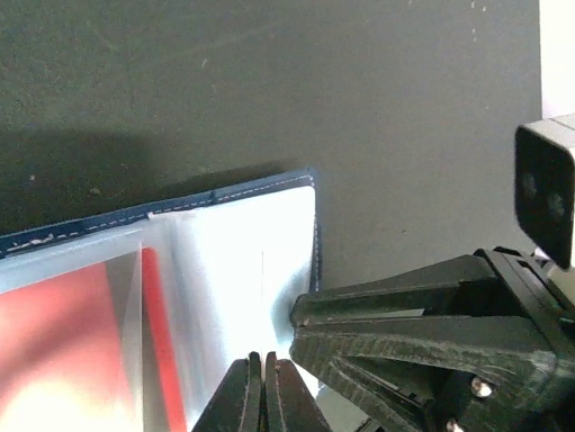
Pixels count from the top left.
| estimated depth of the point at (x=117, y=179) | 13 centimetres. |
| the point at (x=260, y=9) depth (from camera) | 17 centimetres. |
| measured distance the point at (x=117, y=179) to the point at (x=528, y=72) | 51 centimetres. |
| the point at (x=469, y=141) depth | 36 centimetres. |
